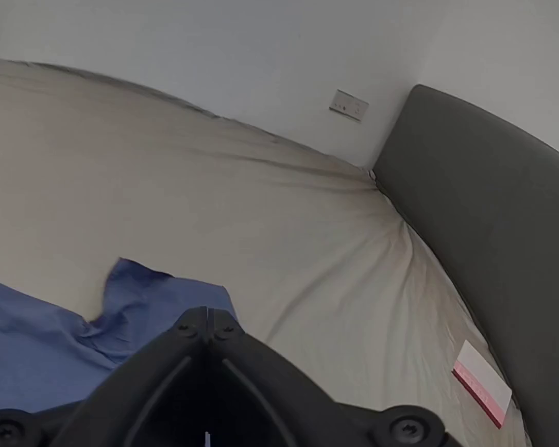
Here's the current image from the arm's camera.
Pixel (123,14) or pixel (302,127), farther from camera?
pixel (302,127)
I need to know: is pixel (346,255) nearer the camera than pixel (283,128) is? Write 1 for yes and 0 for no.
1
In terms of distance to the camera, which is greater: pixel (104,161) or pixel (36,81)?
pixel (36,81)
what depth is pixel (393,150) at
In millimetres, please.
approximately 1298 mm
